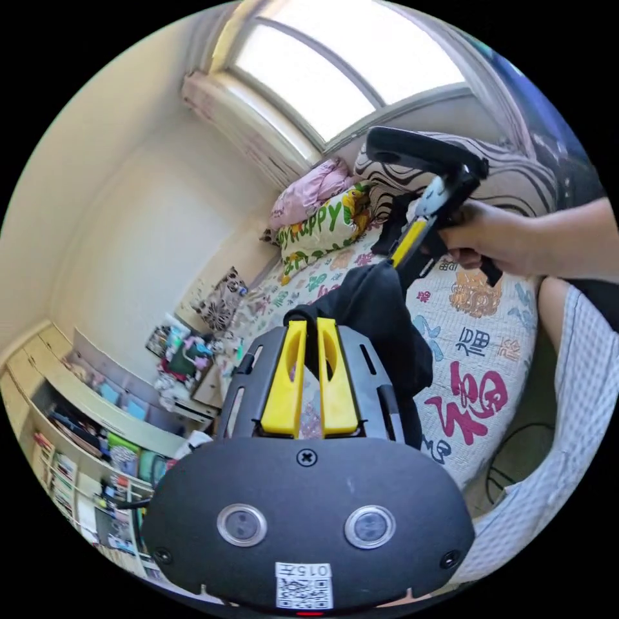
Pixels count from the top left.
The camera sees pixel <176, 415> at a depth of 7.2 feet.
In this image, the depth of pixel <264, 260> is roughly 7.4 feet.
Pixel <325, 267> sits 4.3 feet from the camera.
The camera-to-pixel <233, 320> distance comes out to 5.9 feet.
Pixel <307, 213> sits 4.4 feet from the camera.
